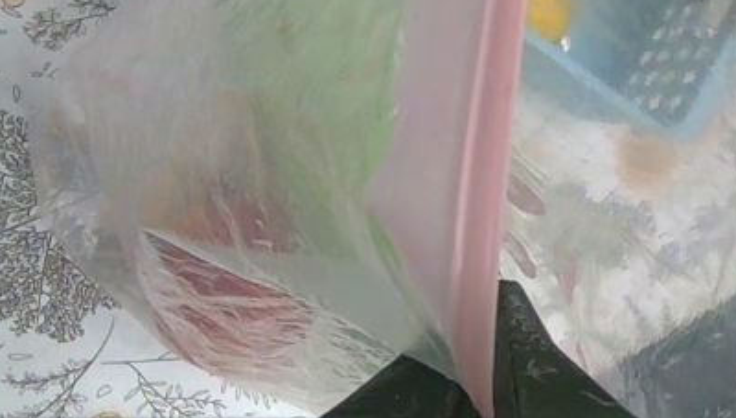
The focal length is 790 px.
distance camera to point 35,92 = 0.374 meters
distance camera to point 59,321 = 0.387 meters
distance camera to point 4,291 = 0.381 meters
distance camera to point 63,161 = 0.369 meters
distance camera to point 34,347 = 0.386 meters
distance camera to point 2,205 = 0.377 meters
